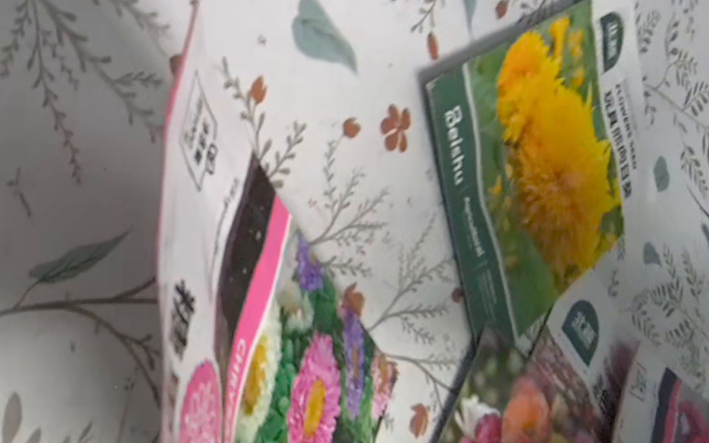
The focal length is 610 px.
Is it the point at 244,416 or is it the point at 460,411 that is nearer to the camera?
the point at 244,416

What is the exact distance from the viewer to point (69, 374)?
14.4 centimetres

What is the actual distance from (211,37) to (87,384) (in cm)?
9.6

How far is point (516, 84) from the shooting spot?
0.286 metres

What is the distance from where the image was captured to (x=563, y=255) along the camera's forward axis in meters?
0.324

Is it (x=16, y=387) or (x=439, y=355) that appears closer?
(x=16, y=387)

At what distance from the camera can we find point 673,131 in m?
0.418

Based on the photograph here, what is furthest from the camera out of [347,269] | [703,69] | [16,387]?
[703,69]

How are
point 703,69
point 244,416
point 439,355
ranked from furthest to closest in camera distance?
point 703,69 → point 439,355 → point 244,416

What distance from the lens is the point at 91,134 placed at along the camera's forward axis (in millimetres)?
145

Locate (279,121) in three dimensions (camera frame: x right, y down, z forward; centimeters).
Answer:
(-2.4, -2.9, 19.3)

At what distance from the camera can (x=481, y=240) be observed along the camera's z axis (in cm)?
27.6

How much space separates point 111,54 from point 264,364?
0.292 ft

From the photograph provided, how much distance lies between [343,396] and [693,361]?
0.980 ft

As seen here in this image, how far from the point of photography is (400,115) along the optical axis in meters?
0.237

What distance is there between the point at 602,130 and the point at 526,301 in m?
0.099

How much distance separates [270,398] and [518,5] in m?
0.199

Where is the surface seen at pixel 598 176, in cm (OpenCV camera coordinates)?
(11.0, -2.2, 34.8)

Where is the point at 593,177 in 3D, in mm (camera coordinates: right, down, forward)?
(106, -22, 344)

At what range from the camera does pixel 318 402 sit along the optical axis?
7.89 inches

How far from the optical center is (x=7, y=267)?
0.130 metres

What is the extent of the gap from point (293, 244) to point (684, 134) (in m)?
0.313

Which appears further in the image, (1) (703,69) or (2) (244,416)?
(1) (703,69)
